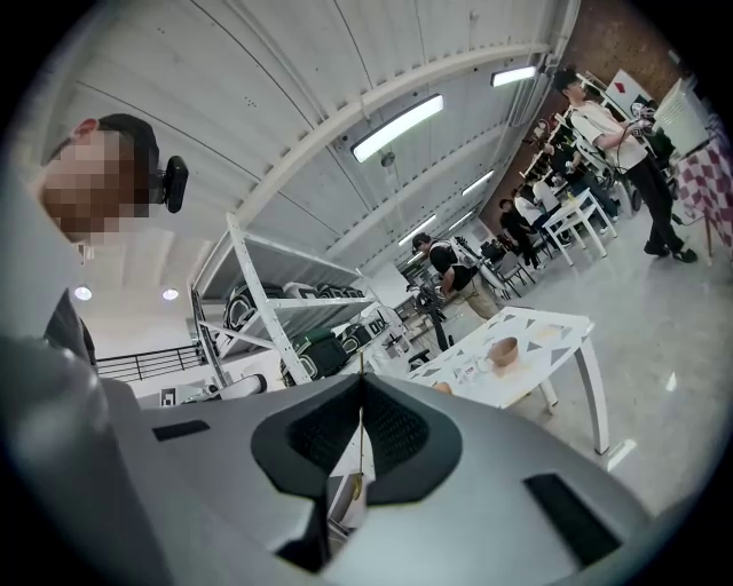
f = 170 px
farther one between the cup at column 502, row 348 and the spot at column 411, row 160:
the spot at column 411, row 160
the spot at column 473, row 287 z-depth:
180 centimeters
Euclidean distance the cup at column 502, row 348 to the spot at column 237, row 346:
125 centimeters
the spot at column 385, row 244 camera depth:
488 centimeters
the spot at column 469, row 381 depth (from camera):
53 centimeters
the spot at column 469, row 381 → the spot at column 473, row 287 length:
157 centimeters
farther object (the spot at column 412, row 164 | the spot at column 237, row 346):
the spot at column 412, row 164
